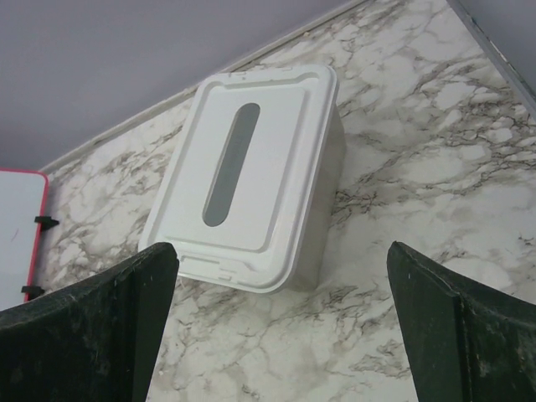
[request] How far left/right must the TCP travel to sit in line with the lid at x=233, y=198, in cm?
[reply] 6.4 cm left
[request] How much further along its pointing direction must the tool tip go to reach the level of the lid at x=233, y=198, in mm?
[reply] 193 mm
